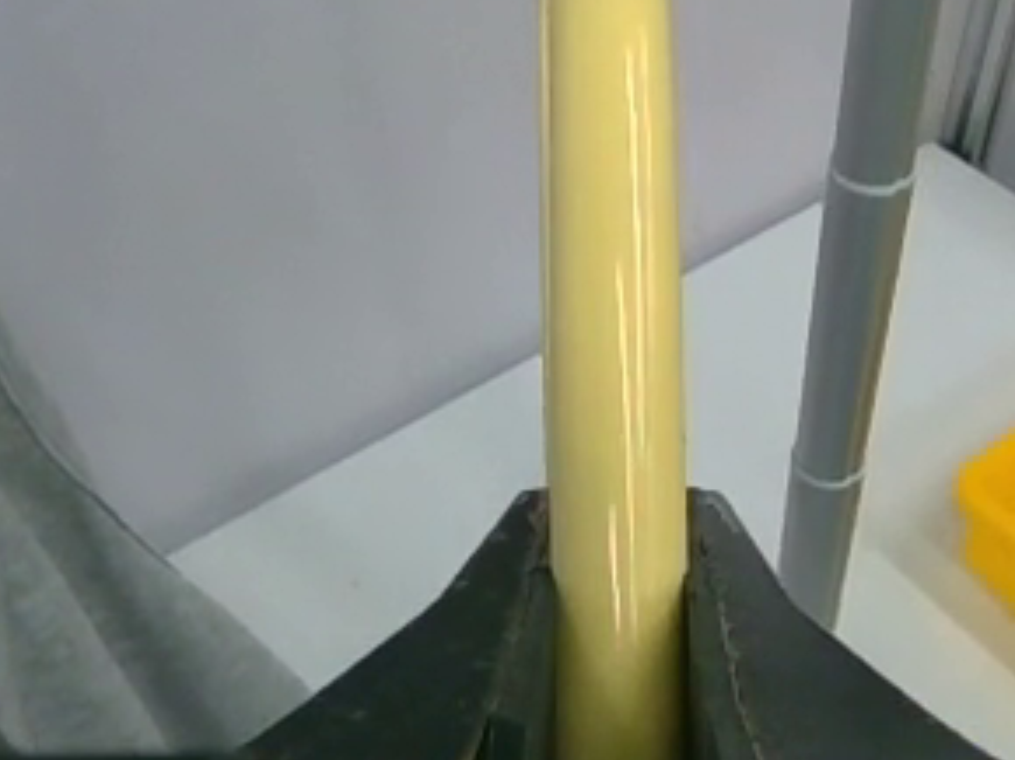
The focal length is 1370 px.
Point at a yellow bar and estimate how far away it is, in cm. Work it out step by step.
Pixel: (614, 211)
Opposite edges: (543, 351), (679, 348)
Size in pixels = √((679 - 543)² + (351 - 348)²) = 136 px
True size ≈ 1.2 cm
Distance = focal length · true size / size in pixels = 1370 · 1.2 / 136 = 12.1 cm
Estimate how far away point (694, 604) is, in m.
0.112
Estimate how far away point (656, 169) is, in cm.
12.5
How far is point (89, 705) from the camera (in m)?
0.306
